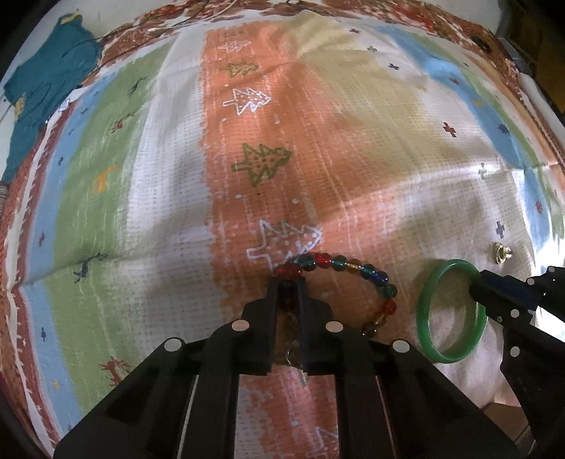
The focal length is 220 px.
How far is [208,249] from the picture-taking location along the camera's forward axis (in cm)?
11.4

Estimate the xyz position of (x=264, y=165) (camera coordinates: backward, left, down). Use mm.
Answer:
(-143, 15, -46)

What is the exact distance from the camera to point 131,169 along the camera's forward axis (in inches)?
5.57

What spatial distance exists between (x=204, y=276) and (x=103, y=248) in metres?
0.092

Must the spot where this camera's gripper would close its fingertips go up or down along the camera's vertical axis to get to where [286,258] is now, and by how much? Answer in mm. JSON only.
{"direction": "up", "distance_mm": 21}

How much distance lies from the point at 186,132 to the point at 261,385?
189 millimetres

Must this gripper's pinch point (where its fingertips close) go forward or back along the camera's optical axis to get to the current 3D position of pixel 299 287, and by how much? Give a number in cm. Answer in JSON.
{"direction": "back", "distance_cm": 2.6}

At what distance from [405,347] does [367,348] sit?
14mm

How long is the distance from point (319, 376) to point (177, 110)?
0.238 meters

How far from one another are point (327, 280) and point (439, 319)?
0.085 m

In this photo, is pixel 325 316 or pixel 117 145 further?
pixel 117 145

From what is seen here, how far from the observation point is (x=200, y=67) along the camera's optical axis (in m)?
0.186

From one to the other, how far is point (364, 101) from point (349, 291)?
0.165 m

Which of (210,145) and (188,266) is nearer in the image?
(188,266)

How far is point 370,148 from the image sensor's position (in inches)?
5.60

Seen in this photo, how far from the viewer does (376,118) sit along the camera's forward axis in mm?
156

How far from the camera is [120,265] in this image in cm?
10.8

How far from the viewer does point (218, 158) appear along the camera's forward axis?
0.145 meters

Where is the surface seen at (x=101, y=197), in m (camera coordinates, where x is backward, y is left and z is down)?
(-0.134, 0.158, -0.030)

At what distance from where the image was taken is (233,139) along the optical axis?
0.151 metres

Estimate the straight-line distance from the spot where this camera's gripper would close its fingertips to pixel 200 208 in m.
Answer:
0.074

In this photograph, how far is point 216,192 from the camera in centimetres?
13.6

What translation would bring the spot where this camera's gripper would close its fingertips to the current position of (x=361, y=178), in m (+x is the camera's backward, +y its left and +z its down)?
(-0.002, -0.049, -0.070)

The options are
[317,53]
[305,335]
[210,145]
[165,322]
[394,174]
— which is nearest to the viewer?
[305,335]

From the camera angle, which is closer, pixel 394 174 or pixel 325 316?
pixel 325 316

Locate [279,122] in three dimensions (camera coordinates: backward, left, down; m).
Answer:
(-0.156, 0.005, -0.087)

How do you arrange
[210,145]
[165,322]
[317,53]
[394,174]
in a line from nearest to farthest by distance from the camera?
[165,322], [394,174], [210,145], [317,53]
